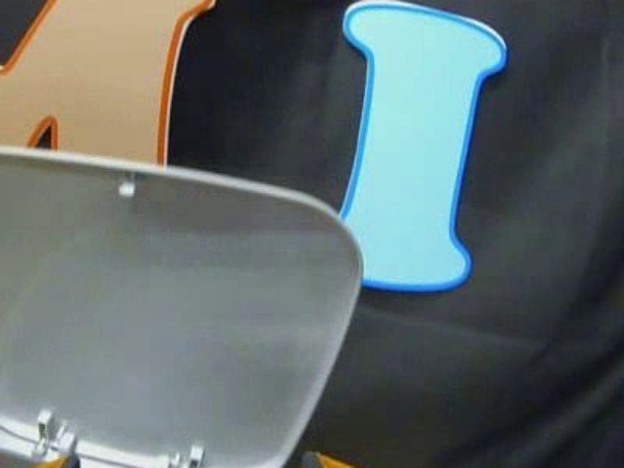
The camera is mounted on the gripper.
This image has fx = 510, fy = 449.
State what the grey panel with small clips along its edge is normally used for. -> Covering a container
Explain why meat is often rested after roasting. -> To help it keep its juices
Compute the depth of the raised lid @ 145,311 in camera coordinates. Tell me briefly. -> It's about 8.5 inches away.
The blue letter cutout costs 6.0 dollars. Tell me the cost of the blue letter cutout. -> The blue letter cutout costs 6.0 dollars.
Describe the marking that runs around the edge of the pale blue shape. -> It has a darker blue outline along its edge.
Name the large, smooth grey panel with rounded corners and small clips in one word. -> Lid
